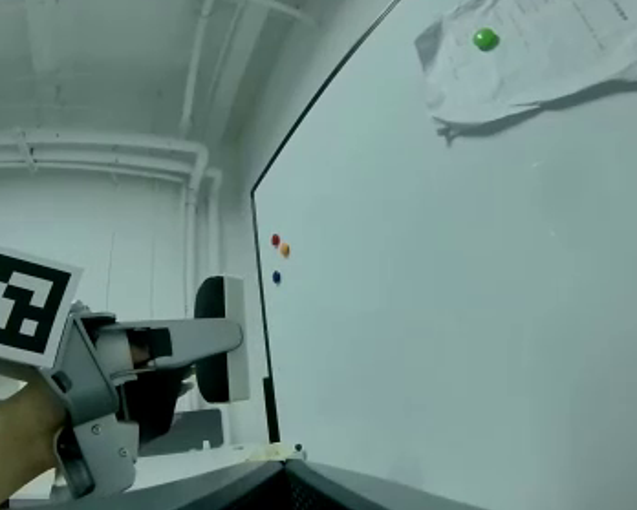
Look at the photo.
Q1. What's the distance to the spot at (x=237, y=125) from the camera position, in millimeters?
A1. 2576 millimeters

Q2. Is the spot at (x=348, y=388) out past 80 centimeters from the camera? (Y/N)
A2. N

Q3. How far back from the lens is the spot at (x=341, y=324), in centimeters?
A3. 45.9 centimeters

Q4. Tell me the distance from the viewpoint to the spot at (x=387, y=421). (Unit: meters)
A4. 0.340 meters

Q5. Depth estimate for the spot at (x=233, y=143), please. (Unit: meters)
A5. 2.703 meters

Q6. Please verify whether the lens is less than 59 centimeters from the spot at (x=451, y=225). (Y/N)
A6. Y

